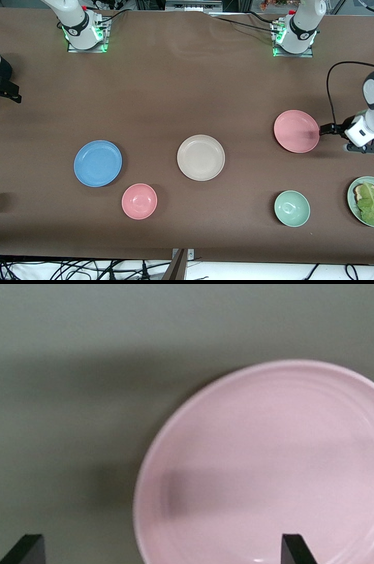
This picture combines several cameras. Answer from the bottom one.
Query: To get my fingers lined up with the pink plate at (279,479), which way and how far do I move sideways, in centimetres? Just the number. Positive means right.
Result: 7.5
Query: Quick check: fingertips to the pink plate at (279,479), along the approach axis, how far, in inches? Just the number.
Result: 4.8
